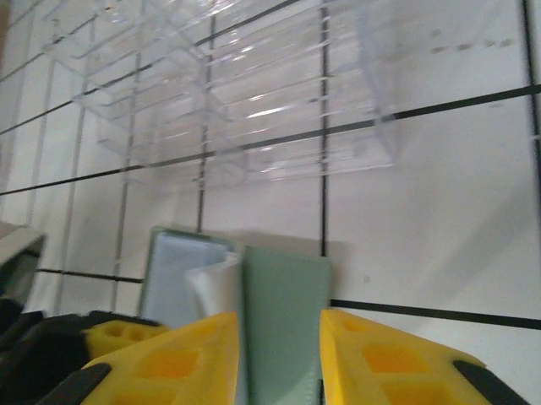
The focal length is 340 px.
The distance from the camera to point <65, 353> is 0.161 m.
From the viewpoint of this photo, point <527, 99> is 0.146 m away.
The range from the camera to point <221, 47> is 0.261 m.
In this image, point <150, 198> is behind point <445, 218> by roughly 0.126 m.
